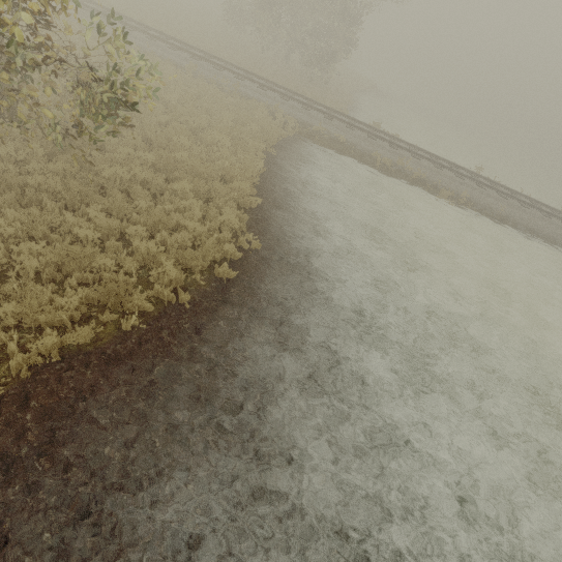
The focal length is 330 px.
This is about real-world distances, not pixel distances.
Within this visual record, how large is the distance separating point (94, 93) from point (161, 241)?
3.17 meters

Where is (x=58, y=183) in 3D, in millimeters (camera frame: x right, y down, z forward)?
(-5131, -2241, 7472)

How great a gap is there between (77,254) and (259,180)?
754 cm

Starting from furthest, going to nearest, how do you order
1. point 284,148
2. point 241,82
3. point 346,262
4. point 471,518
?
point 241,82
point 284,148
point 346,262
point 471,518

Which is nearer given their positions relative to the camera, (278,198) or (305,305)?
(305,305)

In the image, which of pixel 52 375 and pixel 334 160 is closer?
pixel 52 375

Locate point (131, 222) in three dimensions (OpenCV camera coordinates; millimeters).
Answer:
(-3662, -1447, 8008)

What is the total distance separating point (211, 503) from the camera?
15.2 ft

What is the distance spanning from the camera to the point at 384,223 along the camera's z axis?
45.5ft

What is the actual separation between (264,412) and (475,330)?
25.9 feet

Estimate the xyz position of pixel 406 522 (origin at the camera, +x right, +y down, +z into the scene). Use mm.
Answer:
(2054, 3971, 5496)

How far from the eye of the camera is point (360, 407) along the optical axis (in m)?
6.76

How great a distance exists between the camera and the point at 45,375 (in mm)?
4969

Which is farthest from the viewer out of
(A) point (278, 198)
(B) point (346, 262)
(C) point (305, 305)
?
(A) point (278, 198)

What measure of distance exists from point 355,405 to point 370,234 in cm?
744

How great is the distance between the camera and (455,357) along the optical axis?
30.0 feet

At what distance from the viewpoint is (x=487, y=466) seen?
6.94 m

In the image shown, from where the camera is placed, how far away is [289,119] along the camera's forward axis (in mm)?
17905

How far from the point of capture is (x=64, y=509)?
4009 millimetres

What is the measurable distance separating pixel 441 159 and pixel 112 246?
20.8 metres

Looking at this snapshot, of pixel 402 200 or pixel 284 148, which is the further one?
pixel 402 200

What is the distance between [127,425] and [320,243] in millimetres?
7580

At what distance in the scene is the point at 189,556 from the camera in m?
4.16
